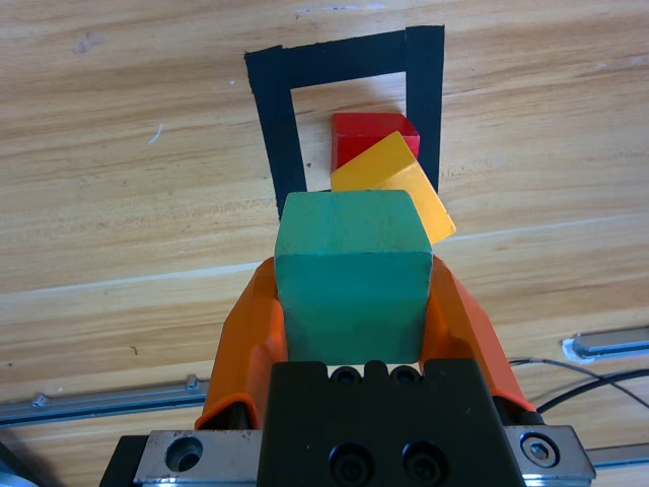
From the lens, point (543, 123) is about 23.0 centimeters away.
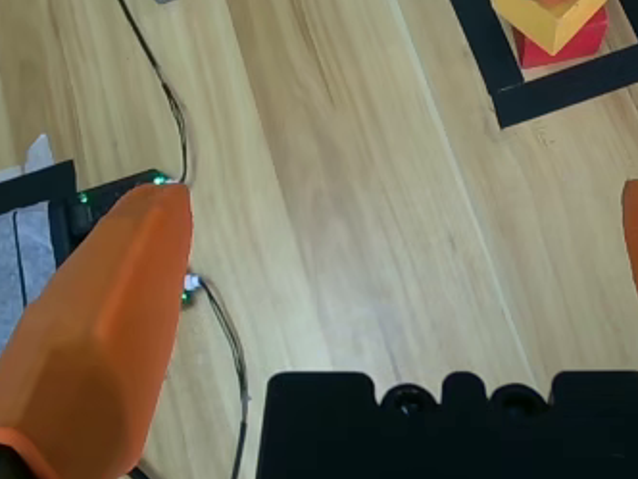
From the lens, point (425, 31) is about 39.6 centimeters away.
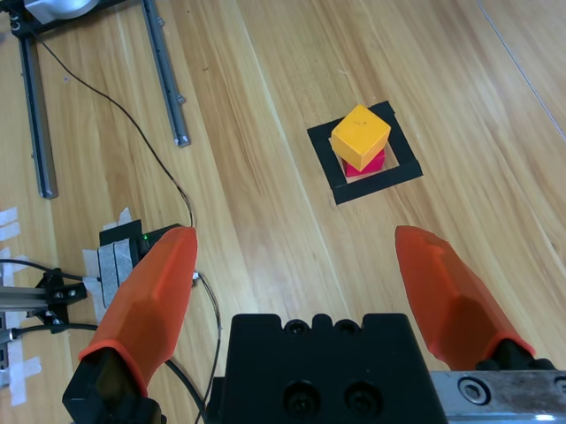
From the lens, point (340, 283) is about 37.0 centimeters away.
